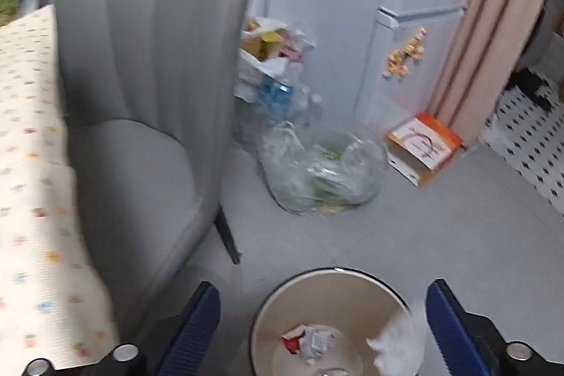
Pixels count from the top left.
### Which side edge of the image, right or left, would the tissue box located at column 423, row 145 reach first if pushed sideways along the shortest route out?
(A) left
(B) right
B

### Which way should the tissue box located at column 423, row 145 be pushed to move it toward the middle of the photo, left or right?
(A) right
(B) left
B

